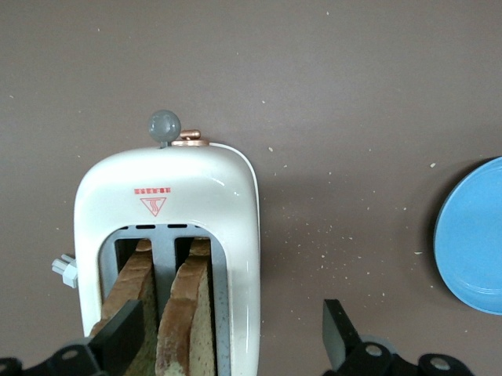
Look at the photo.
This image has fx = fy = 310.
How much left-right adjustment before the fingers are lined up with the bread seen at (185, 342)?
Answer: Left: 1.0 inches
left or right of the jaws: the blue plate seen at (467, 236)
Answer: Right
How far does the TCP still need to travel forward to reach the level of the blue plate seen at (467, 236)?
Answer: Around 8.1 inches
